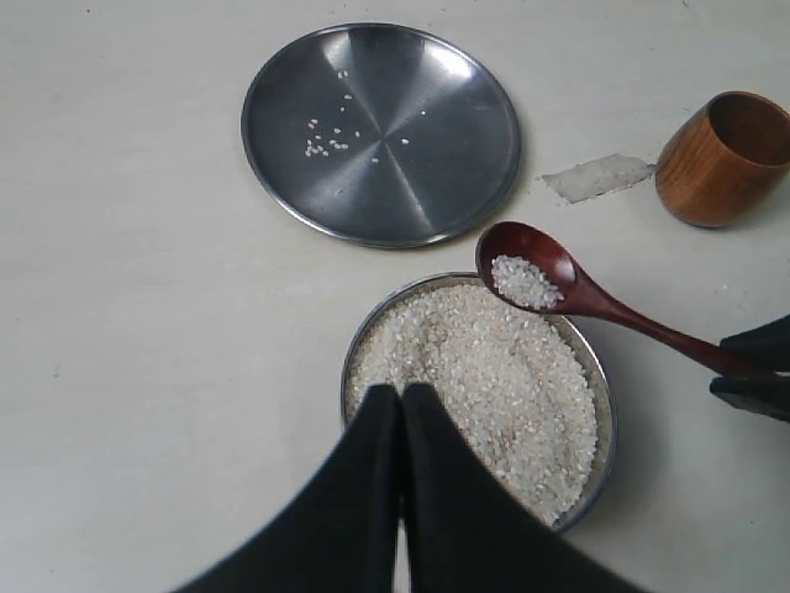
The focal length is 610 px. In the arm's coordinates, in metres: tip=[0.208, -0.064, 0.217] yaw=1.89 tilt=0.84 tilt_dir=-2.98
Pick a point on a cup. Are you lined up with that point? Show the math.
Cup: pixel (727, 162)
Where the gripper would land if lowered vertically: (320, 523)
Offset right in the picture ≈ 0.243 m
Offset up in the picture ≈ 0.213 m
Picture right, in the arm's axes = (cos(yaw), sin(yaw)) = (cos(1.89), sin(1.89)) = (-0.314, 0.949)
Picture up, in the arm's axes = (-sin(yaw), cos(yaw)) = (-0.949, -0.314)
Move = offset right × picture right + offset up × picture up = 0.243 × (-0.314, 0.949) + 0.213 × (-0.949, -0.314) = (-0.278, 0.164) m
New position = tip + move = (0.208, -0.064) + (-0.278, 0.164) = (-0.070, 0.100) m
Length of the move = √((-0.278)² + 0.164²) = 0.323 m
Lined up (within 0.02 m)? 0.323 ≥ 0.02, so no
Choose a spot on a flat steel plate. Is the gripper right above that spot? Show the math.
Flat steel plate: pixel (384, 130)
Where the gripper would land if lowered vertically: (320, 523)
Offset right in the picture ≈ 0.032 m
Offset up in the picture ≈ 0.271 m
Picture right, in the arm's axes = (cos(yaw), sin(yaw)) = (cos(1.89), sin(1.89)) = (-0.314, 0.949)
Picture up, in the arm's axes = (-sin(yaw), cos(yaw)) = (-0.949, -0.314)
Move = offset right × picture right + offset up × picture up = 0.032 × (-0.314, 0.949) + 0.271 × (-0.949, -0.314) = (-0.267, -0.055) m
New position = tip + move = (0.208, -0.064) + (-0.267, -0.055) = (-0.059, -0.119) m
Length of the move = √((-0.267)² + (-0.055)²) = 0.273 m
Lined up (within 0.02 m)? 0.273 ≥ 0.02, so no
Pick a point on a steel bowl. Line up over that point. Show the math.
Steel bowl: pixel (359, 361)
Where the gripper would land if lowered vertically: (320, 523)
Offset right in the picture ≈ 0.011 m
Offset up in the picture ≈ 0.070 m
Picture right, in the arm's axes = (cos(yaw), sin(yaw)) = (cos(1.89), sin(1.89)) = (-0.314, 0.949)
Picture up, in the arm's axes = (-sin(yaw), cos(yaw)) = (-0.949, -0.314)
Move = offset right × picture right + offset up × picture up = 0.011 × (-0.314, 0.949) + 0.070 × (-0.949, -0.314) = (-0.070, -0.012) m
New position = tip + move = (0.208, -0.064) + (-0.070, -0.012) = (0.138, -0.076) m
Length of the move = √((-0.070)² + (-0.012)²) = 0.071 m
Lined up before the move (within 0.02 m)? 0.071 ≥ 0.02, so no
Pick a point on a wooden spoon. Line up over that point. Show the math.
Wooden spoon: pixel (533, 276)
Where the gripper would land if lowered vertically: (320, 523)
Offset right in the picture ≈ 0.101 m
Offset up in the picture ≈ 0.117 m
Picture right, in the arm's axes = (cos(yaw), sin(yaw)) = (cos(1.89), sin(1.89)) = (-0.314, 0.949)
Picture up, in the arm's axes = (-sin(yaw), cos(yaw)) = (-0.949, -0.314)
Move = offset right × picture right + offset up × picture up = 0.101 × (-0.314, 0.949) + 0.117 × (-0.949, -0.314) = (-0.143, 0.059) m
New position = tip + move = (0.208, -0.064) + (-0.143, 0.059) = (0.065, -0.005) m
Length of the move = √((-0.143)² + 0.059²) = 0.155 m
Lined up before the move (within 0.02 m)? 0.155 ≥ 0.02, so no
